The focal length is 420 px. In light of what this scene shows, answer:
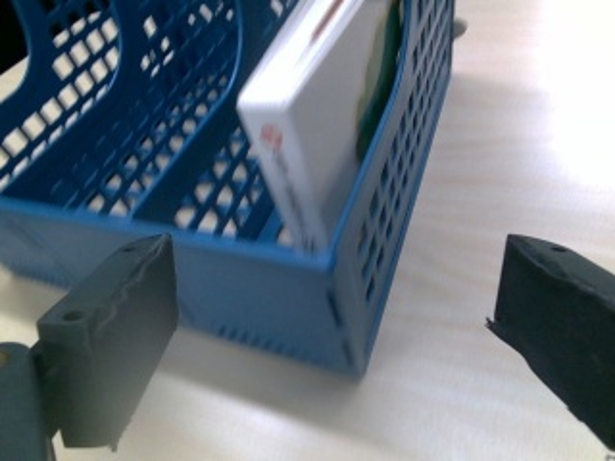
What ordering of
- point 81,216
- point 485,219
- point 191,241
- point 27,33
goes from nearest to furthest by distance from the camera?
point 191,241, point 81,216, point 485,219, point 27,33

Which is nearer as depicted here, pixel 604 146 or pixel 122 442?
pixel 122 442

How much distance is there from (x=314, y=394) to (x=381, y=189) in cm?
9.6

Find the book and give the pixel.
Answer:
(316, 114)

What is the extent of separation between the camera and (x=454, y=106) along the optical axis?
30.6cm

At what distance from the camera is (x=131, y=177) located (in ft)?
0.871

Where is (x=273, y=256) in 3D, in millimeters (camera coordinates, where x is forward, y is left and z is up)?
(128, 10, -8)

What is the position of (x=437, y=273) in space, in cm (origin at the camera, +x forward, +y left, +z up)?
(21.5, -6.6, -2.2)

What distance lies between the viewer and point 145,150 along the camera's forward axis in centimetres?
29.0

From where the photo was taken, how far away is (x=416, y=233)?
235 millimetres

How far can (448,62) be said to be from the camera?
296mm

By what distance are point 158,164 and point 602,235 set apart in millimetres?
274

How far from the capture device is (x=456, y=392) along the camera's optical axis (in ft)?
0.575

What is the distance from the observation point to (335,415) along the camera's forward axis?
17.9 cm

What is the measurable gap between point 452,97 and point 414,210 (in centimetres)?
12.0

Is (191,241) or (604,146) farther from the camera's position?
(604,146)

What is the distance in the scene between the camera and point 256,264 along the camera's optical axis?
0.438 ft

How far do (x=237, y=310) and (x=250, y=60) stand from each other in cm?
13.8
